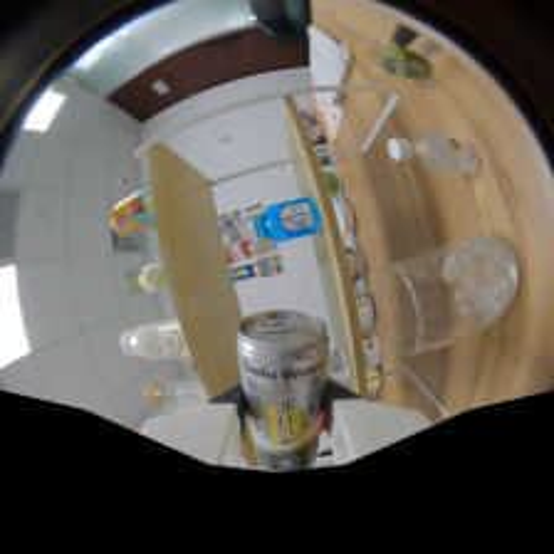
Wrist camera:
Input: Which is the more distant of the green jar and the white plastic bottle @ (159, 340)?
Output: green jar
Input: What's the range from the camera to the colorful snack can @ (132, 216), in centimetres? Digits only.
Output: 22.0
